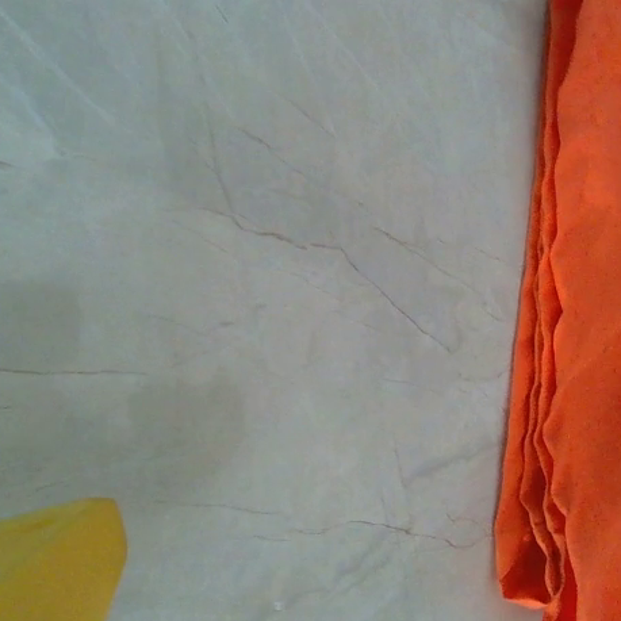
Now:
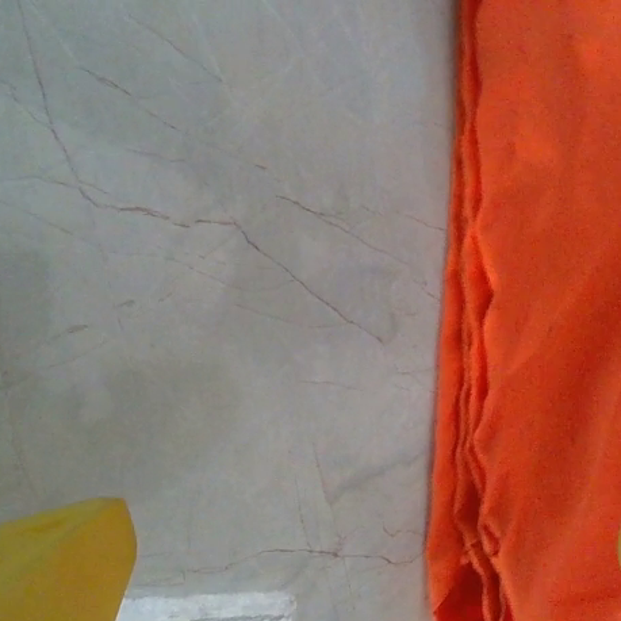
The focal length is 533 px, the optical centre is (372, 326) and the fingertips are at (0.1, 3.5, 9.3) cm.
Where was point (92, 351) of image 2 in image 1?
[233, 342]
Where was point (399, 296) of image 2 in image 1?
[464, 314]
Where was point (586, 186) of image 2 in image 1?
out of view
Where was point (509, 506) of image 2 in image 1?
[573, 490]
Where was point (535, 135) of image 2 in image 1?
[600, 184]
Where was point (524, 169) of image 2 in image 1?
[590, 210]
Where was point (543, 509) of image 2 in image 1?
[602, 496]
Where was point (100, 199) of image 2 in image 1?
[246, 225]
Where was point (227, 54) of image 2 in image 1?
[339, 117]
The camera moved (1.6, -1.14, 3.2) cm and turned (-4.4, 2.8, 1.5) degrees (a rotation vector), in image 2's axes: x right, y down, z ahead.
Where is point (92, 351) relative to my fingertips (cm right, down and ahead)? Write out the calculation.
In image 1: (233, 342)
Lens distortion: small
Without the rotation = (233, 342) rotated by (4.4, -2.8, -1.5) degrees = (205, 305)
Disparity in x = 205 − 92 = 113 px
Pixels from centre = 205 − 372 = -167 px
Depth = (focal length × move right − pixels from centre × move ahead) ÷ disparity = (533 × 1.6 − (-167) × 3.2) ÷ 113 = (852.8 − (-534.4)) ÷ 113 = 1387.2 ÷ 113 = 12.3 cm
Right of the camera = (x − centre x) × depth ÷ focal length = (92 − 372) × 12.3 ÷ 533 = -6.5 cm
Down from the camera = (y − centre y) × depth ÷ focal length = (351 − 326) × 12.3 ÷ 533 = 0.6 cm
From the fingertips = (right, down, depth) − fingertips = (-6.5, 0.6, 12.3) − (0.1, 3.5, 9.3) = (-6.6, -2.9, 3.0) cm
Between the fingers? no
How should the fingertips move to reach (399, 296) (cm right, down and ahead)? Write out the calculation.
In image 1: (464, 314)
Lens distortion: small
Without the rotation = (464, 314) rotated by (4.4, -2.8, -1.5) degrees = (437, 271)
Disparity in x = 437 − 399 = 38 px
Pixels from centre = 437 − 372 = 65 px
Depth = (focal length × move right − pixels from centre × move ahead) ÷ disparity = (533 × 1.6 − 65 × 3.2) ÷ 38 = (852.8 − 208) ÷ 38 = 644.8 ÷ 38 = 17.0 cm
Right of the camera = (x − centre x) × depth ÷ focal length = (399 − 372) × 17.0 ÷ 533 = 0.9 cm
Down from the camera = (y − centre y) × depth ÷ focal length = (296 − 326) × 17.0 ÷ 533 = -1.0 cm
From the fingertips = (right, down, depth) − fingertips = (0.9, -1.0, 17.0) − (0.1, 3.5, 9.3) = (0.8, -4.5, 7.7) cm
Between the fingers? no
